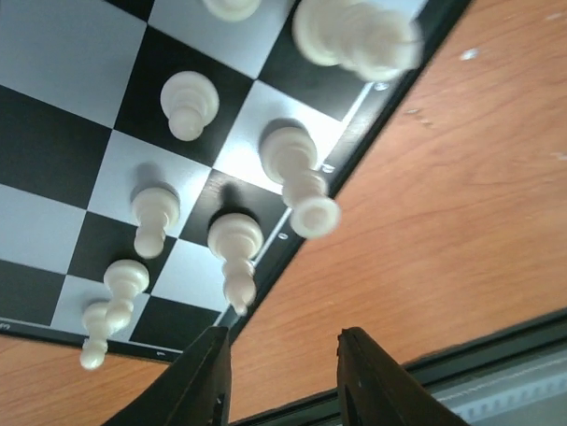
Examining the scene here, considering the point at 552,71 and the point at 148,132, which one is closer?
the point at 148,132

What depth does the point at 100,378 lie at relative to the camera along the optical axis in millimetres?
198

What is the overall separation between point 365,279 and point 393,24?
5.51 inches

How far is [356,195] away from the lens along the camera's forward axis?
0.157 metres

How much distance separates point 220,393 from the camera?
9.2cm

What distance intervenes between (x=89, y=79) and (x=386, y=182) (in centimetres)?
11.5

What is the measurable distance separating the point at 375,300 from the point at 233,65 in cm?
14.6

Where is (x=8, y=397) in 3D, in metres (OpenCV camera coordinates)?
(-0.149, 0.100, 0.194)

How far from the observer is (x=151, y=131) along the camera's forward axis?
109 millimetres

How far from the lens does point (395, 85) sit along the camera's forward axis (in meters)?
0.115

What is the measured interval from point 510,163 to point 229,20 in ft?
0.444

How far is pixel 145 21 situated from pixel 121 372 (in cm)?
18.0

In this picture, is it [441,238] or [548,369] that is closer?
[441,238]

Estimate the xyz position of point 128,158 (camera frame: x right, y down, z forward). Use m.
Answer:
(-0.048, -0.017, 0.112)

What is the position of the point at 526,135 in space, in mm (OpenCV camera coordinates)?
(103, -33, 154)

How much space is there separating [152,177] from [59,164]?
27 millimetres

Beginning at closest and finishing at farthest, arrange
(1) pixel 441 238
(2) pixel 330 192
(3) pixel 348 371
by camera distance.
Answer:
(3) pixel 348 371 < (2) pixel 330 192 < (1) pixel 441 238

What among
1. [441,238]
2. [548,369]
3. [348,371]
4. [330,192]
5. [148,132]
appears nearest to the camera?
[348,371]

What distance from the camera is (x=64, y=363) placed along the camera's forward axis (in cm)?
18.6

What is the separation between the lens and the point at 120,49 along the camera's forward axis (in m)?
0.095

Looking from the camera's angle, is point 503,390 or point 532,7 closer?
point 532,7

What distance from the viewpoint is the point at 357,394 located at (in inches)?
3.16

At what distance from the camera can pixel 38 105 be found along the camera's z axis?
0.099m
